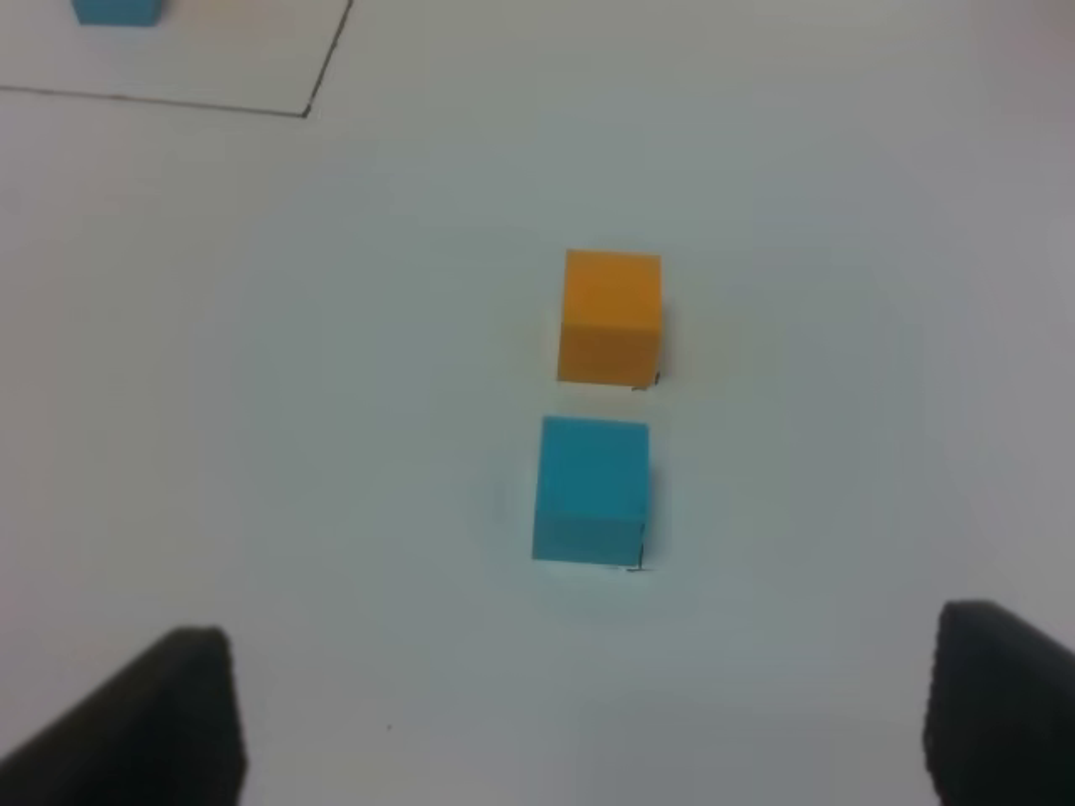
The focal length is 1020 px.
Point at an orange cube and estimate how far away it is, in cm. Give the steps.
Pixel: (608, 314)
Endpoints: (608, 383), (617, 252)
Apparent size = √((617 - 608)² + (383 - 252)²) = 131 px
Physical size ≈ 5.5 cm
Distance from the camera = focal length · physical size / apparent size = 1020 · 5.5 / 131 = 42.8 cm
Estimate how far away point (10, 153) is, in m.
0.51
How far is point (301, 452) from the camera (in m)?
0.42
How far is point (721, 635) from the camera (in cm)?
38.2
